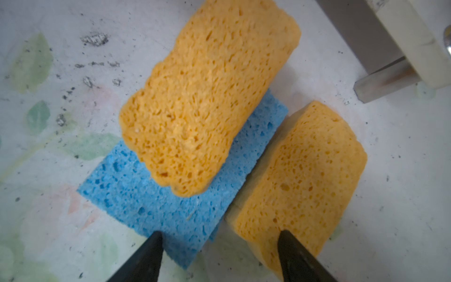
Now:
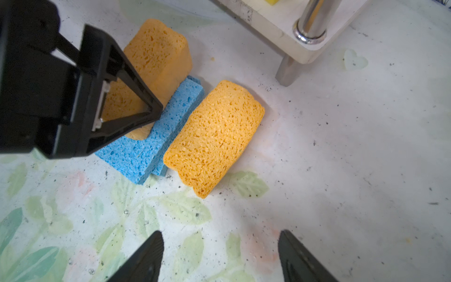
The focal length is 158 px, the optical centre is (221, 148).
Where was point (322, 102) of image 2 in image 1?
[396, 131]
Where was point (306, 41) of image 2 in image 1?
out of view
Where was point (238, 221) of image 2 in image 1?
hidden
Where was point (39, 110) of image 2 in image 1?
moved
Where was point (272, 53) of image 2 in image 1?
[351, 56]
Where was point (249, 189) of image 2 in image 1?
hidden
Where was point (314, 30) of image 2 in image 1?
out of view
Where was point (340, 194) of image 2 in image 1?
[406, 239]
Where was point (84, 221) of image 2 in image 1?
[81, 275]
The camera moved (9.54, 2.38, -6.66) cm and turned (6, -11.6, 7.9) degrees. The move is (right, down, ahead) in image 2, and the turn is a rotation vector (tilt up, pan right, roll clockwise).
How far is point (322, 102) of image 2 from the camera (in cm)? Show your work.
Same point in image 1: (396, 131)
Lens distortion: small
With the camera's turn undone = (396, 131) rotated by (-6, 11.6, -7.9) degrees = (480, 111)
Shift in x = 480 - 322 = 158 px
Pixels from centre = 480 - 221 = 259 px
Depth = (focal length * move right - pixels from centre * move ahead) / shift = (158 * 9.54 - 259 * (-6.66)) / 158 = (1507.32 - (-1724.94)) / 158 = 3232.26 / 158 = 20.5 cm
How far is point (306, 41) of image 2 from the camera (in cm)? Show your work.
Same point in image 1: out of view, so can't triangulate
Depth by eye ~ 14.6 cm
